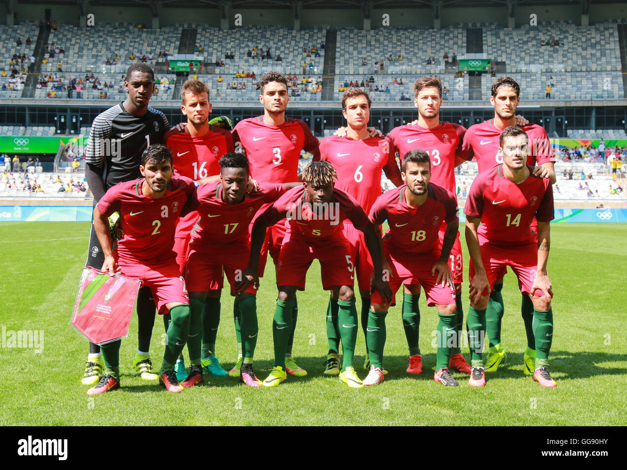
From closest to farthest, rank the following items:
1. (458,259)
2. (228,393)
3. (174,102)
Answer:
(228,393), (458,259), (174,102)

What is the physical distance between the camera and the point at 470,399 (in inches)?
173

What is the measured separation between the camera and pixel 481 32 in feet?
157

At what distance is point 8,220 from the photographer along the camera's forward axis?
91.7ft

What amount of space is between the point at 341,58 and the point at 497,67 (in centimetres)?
1264

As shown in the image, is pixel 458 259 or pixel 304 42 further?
pixel 304 42

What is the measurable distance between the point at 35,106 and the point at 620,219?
3997 cm

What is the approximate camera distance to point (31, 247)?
15.9 metres

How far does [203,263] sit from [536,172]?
3137 mm

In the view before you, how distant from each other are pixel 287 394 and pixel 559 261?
10993 mm

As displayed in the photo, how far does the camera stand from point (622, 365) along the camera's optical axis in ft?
17.9

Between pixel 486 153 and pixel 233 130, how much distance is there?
2588mm

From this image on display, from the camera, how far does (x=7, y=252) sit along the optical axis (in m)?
14.5

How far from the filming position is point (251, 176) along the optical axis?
5.44m

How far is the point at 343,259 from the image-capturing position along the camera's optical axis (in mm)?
5157

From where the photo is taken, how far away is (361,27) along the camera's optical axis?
49631mm

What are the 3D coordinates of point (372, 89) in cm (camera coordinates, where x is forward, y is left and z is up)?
(4401, -464, 1143)

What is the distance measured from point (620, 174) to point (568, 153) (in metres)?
5.15

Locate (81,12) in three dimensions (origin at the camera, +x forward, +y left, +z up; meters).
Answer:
(48.32, 20.01, 19.23)

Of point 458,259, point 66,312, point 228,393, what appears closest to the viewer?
point 228,393

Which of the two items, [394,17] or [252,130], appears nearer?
[252,130]

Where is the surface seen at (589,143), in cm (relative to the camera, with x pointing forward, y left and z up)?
(3987, -1968, 653)
